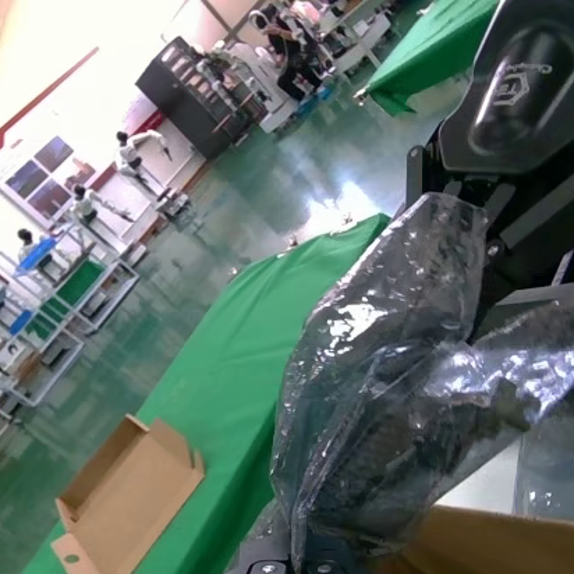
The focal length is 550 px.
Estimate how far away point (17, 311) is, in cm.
658.1
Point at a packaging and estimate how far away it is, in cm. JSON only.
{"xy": [116, 507], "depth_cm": 102.2}
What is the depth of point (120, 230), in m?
7.43
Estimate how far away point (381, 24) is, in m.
5.71
